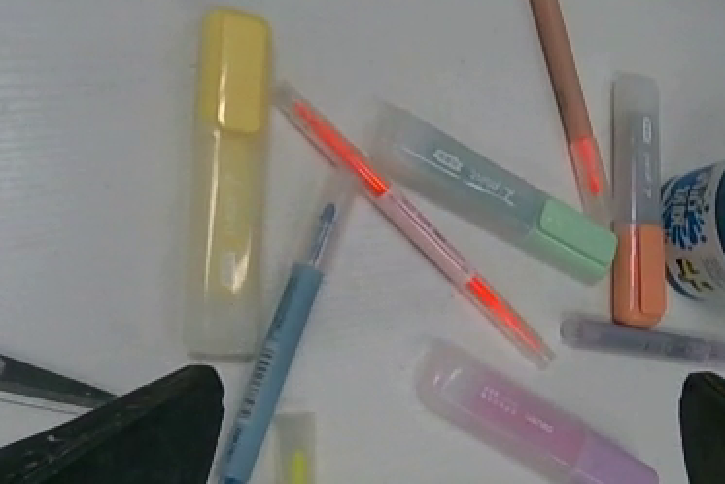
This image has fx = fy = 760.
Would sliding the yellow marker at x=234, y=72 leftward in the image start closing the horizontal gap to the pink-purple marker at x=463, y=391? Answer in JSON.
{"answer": "no"}
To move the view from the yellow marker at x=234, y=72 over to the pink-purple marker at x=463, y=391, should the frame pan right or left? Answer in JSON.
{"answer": "right"}
